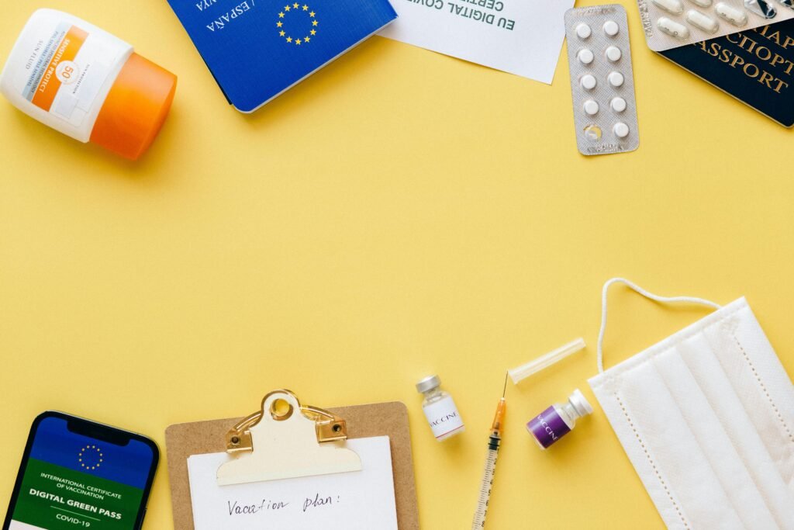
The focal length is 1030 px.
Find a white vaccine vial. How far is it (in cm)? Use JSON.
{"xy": [440, 409], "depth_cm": 54.9}
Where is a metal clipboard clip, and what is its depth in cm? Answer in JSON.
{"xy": [286, 442], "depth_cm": 55.2}
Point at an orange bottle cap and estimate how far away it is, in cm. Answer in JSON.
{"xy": [135, 108], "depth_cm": 53.6}
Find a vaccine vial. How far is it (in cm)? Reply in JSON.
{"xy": [558, 420], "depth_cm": 54.8}
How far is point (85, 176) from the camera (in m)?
0.562
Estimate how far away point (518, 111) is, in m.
0.565
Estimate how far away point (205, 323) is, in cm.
56.3
